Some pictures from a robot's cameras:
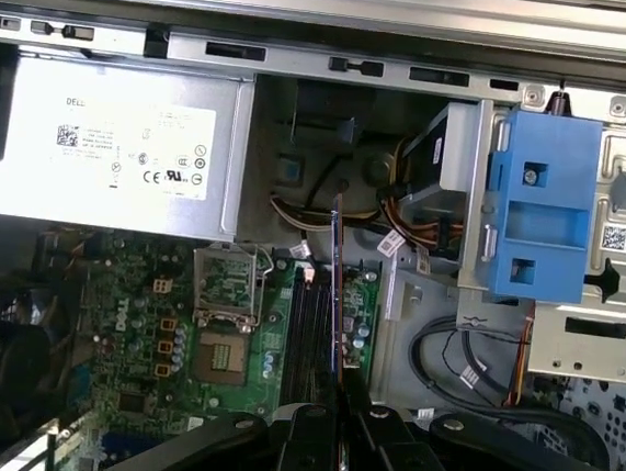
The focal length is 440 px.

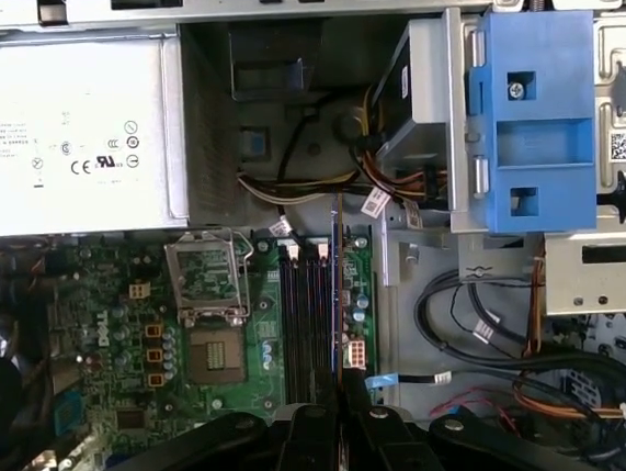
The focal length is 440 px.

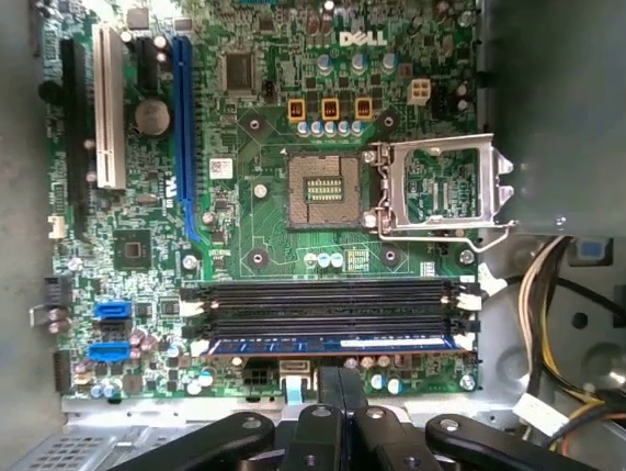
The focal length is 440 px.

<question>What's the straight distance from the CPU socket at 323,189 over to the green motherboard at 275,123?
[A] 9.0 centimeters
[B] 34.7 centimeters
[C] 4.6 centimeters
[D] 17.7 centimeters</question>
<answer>C</answer>
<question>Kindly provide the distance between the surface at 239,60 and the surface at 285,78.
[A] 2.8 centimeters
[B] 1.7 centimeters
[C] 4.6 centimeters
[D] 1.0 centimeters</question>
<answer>A</answer>
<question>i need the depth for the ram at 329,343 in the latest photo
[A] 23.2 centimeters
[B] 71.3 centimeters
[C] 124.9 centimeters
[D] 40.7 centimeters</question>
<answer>A</answer>
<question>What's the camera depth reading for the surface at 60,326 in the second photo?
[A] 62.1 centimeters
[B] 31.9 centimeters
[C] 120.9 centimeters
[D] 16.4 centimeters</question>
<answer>B</answer>
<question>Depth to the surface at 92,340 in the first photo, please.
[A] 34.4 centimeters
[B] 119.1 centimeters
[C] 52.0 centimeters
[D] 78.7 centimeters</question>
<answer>A</answer>
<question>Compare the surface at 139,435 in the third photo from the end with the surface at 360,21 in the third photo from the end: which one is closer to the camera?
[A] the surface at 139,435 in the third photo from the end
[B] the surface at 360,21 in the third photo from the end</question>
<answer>B</answer>
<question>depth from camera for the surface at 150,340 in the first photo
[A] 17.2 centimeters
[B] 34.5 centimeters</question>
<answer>B</answer>
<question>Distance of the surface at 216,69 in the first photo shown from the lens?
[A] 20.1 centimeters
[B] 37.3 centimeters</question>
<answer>A</answer>
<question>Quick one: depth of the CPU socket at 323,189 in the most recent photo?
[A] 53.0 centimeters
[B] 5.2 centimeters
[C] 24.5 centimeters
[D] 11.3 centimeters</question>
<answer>C</answer>
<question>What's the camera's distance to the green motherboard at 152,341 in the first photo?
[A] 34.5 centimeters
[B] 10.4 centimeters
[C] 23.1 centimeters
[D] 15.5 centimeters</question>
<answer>A</answer>
